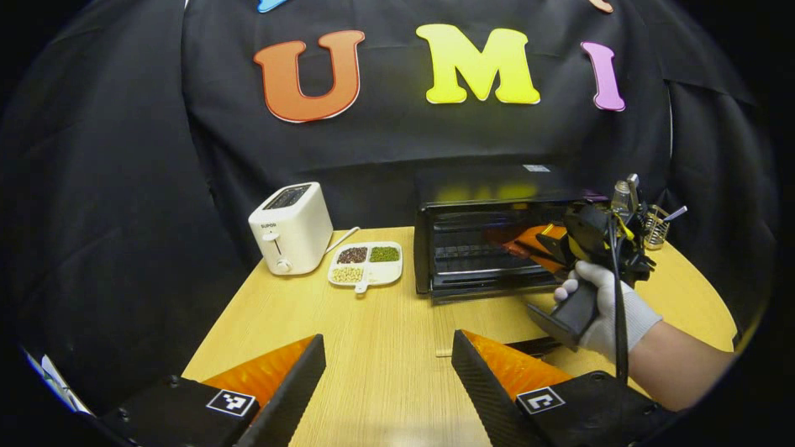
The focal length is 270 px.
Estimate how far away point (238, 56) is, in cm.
50.0
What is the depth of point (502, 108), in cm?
63.3
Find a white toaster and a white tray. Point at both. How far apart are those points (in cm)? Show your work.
White toaster: pixel (290, 223), depth ~ 47.9 cm
White tray: pixel (380, 273), depth ~ 51.2 cm
Gap in the image plane ~ 20.1 cm
Depth gap = 51.2 - 47.9 = 3.3 cm
Distance = sqrt(gap in the image plane**2 + depth gap**2) = sqrt(20.1**2 + 3.3**2) = 20.4 cm
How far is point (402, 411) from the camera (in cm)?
26.3
